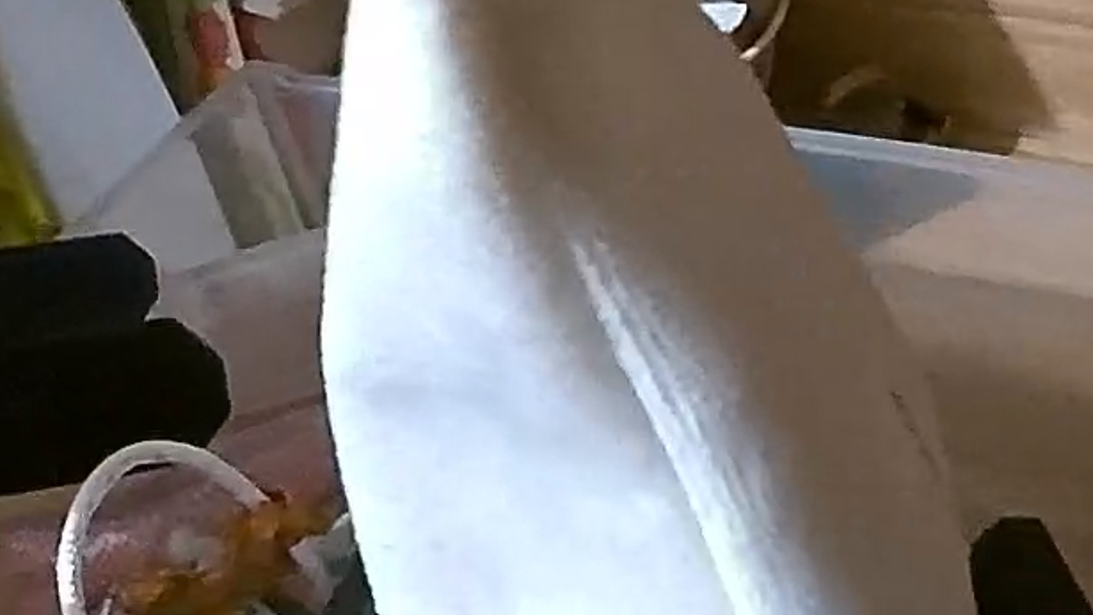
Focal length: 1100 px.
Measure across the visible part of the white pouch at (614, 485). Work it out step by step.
Real span ≈ 4.7 cm
Endpoints: (360, 555), (930, 400)
Span in pixels = √((930 - 360)² + (555 - 400)²) = 591 px
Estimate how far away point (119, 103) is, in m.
0.278
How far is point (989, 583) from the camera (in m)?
0.100
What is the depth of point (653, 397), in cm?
6.3
